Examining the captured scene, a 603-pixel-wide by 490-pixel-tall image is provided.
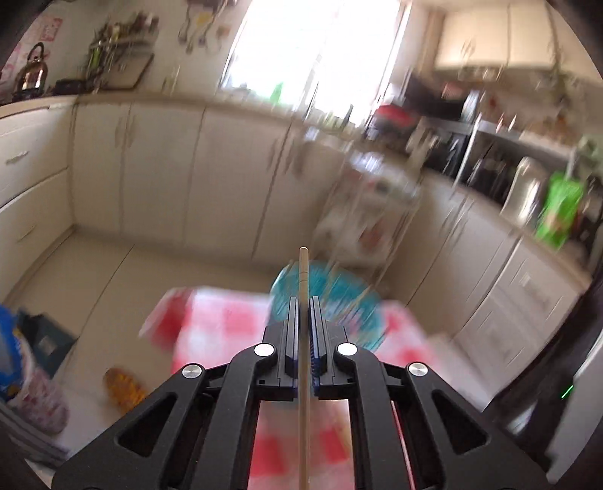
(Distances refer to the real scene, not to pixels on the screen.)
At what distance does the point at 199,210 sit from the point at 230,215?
0.146 m

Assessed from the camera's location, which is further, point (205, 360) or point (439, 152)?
point (439, 152)

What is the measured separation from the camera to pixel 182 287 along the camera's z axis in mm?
933

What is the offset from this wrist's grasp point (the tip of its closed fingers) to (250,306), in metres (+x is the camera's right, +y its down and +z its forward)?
(-0.089, 0.075, 0.273)

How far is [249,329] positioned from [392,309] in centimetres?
34.9

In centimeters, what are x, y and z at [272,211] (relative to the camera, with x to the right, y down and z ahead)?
(-12.6, -15.7, 106.4)

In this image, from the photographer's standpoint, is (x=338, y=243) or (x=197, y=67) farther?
(x=197, y=67)

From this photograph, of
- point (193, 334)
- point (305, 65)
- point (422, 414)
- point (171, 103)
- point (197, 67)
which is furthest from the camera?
point (305, 65)

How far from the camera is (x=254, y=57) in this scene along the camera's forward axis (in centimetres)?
112.7

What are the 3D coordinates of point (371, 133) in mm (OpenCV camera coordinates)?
(373, -587, 1079)

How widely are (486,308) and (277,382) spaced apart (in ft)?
3.091

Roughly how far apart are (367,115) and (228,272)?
1.296 m

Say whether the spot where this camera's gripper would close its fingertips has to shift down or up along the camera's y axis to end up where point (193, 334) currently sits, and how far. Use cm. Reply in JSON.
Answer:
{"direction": "down", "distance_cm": 10.0}

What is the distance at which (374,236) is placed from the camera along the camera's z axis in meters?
1.088

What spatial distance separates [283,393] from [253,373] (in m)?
0.012

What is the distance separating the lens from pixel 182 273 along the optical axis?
100.2cm

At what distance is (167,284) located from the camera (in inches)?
35.85

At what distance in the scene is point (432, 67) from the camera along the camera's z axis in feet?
3.819

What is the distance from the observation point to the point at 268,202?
1.040m

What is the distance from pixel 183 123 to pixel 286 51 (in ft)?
3.126

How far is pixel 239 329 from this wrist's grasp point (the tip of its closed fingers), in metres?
0.260

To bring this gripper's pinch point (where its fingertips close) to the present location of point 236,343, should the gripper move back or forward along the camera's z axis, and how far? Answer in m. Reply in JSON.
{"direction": "forward", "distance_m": 0.192}

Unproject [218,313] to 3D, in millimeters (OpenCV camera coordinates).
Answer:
(-137, 114, 363)

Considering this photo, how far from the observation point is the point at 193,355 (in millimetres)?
276

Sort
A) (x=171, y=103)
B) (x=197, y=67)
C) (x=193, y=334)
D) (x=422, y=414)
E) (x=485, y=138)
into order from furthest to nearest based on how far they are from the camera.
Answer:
(x=197, y=67), (x=485, y=138), (x=171, y=103), (x=193, y=334), (x=422, y=414)

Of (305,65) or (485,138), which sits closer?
(485,138)

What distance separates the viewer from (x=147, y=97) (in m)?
0.670
